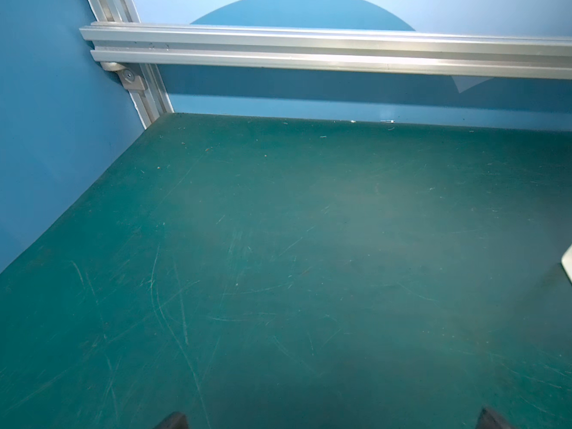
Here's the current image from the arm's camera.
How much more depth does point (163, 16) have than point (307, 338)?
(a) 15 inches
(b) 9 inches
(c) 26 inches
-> b
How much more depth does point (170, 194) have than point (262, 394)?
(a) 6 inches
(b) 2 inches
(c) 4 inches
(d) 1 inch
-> a
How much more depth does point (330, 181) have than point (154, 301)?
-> 3 inches.
